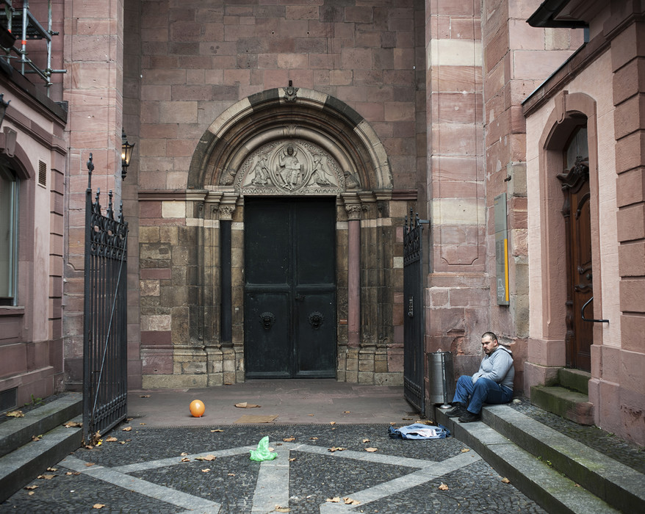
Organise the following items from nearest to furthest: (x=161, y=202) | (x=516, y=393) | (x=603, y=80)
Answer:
(x=603, y=80), (x=516, y=393), (x=161, y=202)

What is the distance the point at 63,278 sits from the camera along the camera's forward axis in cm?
816

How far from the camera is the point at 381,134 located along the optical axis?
11.0m

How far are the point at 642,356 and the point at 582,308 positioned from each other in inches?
36.5

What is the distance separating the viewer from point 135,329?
415 inches

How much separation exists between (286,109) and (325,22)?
5.45 feet

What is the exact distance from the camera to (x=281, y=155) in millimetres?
11336

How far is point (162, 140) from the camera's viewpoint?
10883 mm

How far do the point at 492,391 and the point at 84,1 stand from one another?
7.12 m

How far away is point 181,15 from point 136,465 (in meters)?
8.09

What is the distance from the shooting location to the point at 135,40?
1090cm

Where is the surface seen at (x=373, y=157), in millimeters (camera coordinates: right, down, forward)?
(874, -1703, 10969)

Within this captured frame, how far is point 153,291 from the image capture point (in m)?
10.8

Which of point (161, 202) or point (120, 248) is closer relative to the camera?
point (120, 248)

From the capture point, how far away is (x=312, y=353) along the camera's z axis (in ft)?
37.3

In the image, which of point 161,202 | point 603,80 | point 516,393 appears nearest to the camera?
point 603,80

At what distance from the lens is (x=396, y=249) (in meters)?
11.0

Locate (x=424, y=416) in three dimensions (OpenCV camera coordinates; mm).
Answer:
(1249, 1962, 7871)

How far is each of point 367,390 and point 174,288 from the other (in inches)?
143

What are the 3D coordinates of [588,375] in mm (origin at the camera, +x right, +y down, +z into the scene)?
(2546, 1137, 6145)

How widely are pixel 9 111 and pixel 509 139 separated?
557 centimetres

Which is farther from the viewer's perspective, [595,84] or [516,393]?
[516,393]
